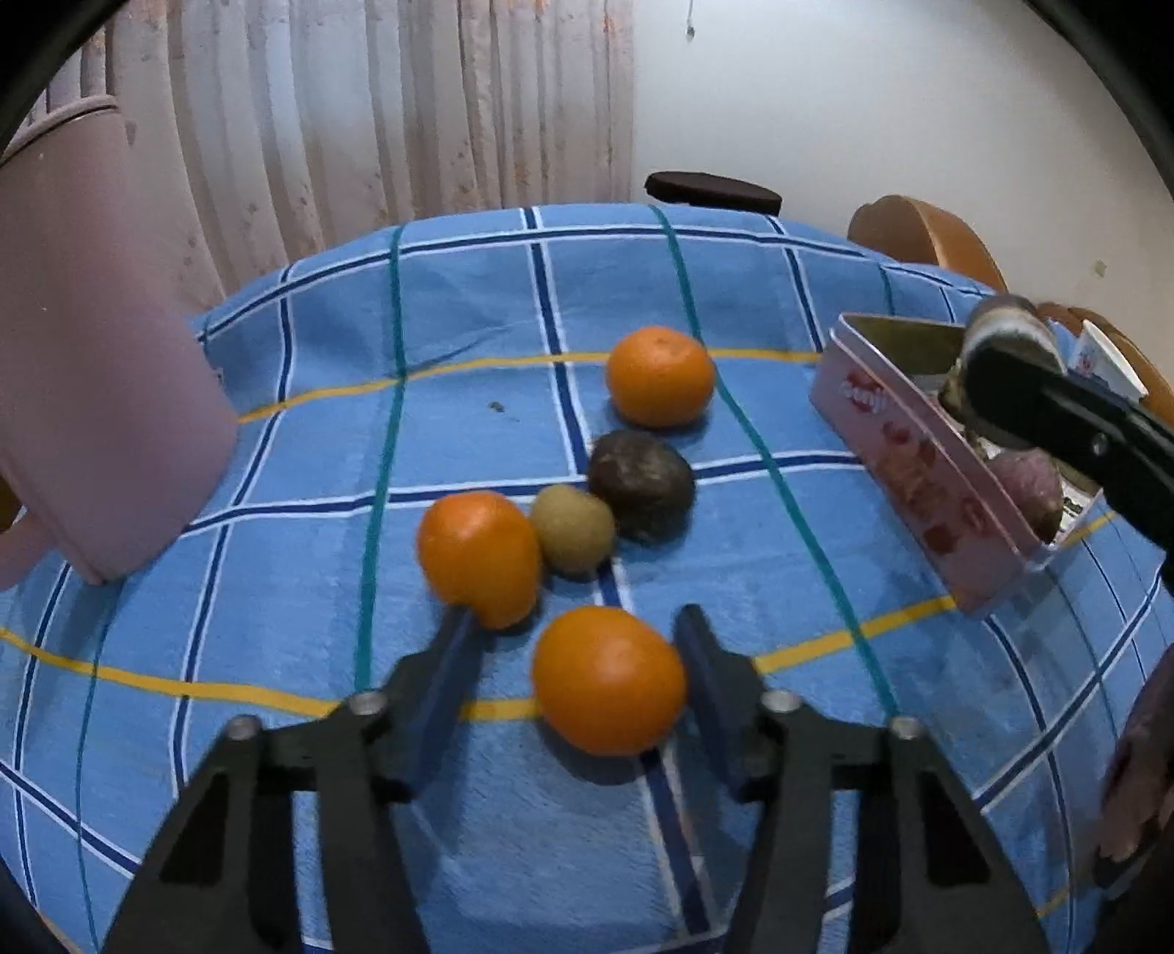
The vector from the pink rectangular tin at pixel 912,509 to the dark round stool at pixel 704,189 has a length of 1867 mm.
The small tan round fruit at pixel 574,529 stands 20 mm high.
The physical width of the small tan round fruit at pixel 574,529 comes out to 23 mm.
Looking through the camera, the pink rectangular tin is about 151 mm away.
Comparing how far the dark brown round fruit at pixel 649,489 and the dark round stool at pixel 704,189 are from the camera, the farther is the dark round stool.
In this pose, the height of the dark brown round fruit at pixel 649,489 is 24 mm.
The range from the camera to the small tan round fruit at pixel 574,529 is 131 mm.
